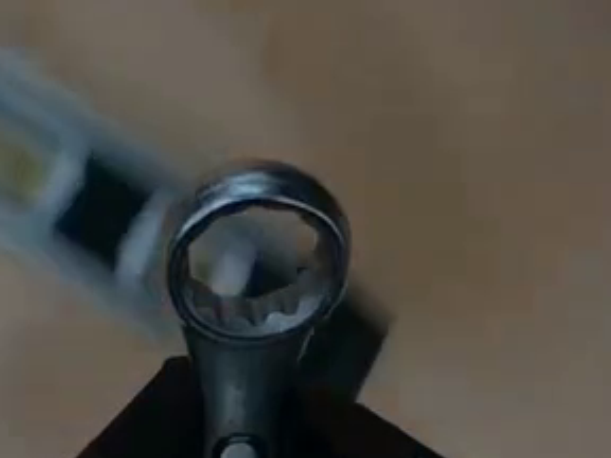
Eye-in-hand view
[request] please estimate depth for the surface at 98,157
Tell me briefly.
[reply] 18.3 cm or so.
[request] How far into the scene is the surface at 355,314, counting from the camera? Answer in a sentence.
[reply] It's 19.3 cm away.
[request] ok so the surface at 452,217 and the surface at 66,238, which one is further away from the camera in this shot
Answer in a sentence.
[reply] The surface at 452,217 is the farther one.
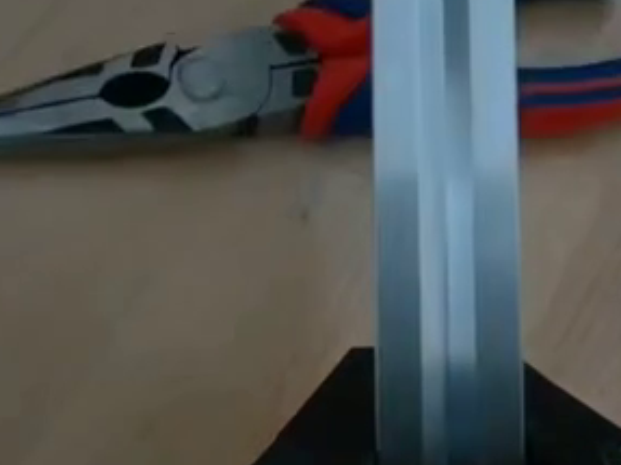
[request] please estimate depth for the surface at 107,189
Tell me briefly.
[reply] 17.2 cm or so.
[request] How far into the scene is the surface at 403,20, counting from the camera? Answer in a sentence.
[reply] It's 6.8 cm away.
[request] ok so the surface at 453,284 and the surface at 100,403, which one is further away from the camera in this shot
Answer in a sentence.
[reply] The surface at 100,403 is the farther one.
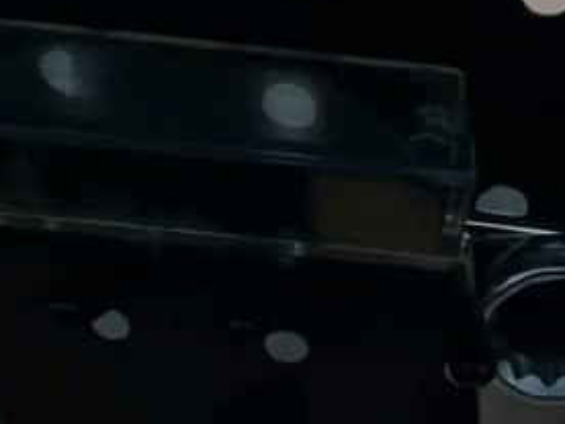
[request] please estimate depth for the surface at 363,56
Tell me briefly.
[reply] 8.9 cm or so.
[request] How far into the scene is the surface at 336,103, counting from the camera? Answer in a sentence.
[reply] It's 7.9 cm away.
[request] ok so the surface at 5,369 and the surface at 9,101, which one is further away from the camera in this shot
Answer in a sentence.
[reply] The surface at 5,369 is the farther one.
